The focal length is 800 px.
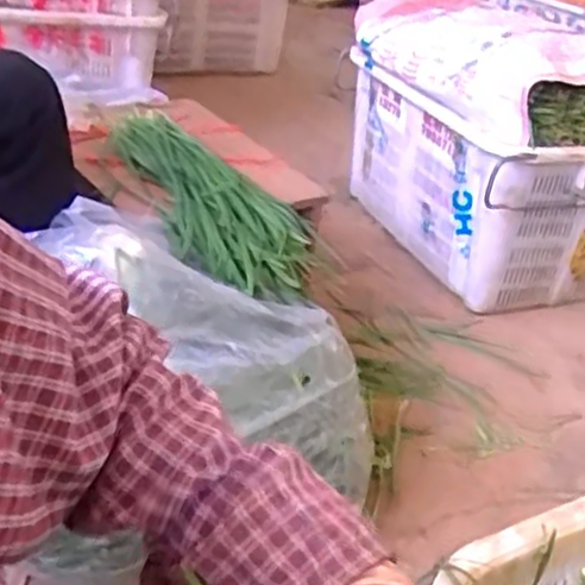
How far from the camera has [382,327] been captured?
1.514 m

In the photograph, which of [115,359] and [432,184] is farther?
[432,184]

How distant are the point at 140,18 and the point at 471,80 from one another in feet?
2.957

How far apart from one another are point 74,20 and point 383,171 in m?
0.795

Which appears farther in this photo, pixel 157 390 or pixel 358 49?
pixel 358 49

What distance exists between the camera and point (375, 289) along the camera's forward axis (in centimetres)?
170.3

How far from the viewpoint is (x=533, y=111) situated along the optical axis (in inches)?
54.07

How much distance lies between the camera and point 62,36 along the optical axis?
6.200 feet

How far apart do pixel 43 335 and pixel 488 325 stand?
4.244 ft

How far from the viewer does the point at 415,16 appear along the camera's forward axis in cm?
172.5

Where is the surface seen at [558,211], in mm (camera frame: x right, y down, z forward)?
(483, -148, 1412)

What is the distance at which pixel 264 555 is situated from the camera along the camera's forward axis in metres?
0.358

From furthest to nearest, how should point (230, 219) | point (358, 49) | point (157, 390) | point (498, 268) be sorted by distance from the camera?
point (358, 49)
point (498, 268)
point (230, 219)
point (157, 390)

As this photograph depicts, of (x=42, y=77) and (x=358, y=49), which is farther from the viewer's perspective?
(x=358, y=49)

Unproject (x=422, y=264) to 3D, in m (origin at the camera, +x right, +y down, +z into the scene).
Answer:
(0.291, -0.063, 1.762)

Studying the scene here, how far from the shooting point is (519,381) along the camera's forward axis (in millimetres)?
1421

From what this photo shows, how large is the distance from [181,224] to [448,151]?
59.9 cm

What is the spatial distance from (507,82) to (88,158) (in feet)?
2.328

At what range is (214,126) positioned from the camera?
1563 millimetres

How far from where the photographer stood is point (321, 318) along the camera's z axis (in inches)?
43.05

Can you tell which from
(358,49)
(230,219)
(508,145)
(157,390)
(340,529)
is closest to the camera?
(340,529)

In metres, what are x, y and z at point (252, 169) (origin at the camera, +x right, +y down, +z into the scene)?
(-0.069, -0.222, 1.456)

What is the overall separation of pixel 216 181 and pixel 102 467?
85.6 centimetres
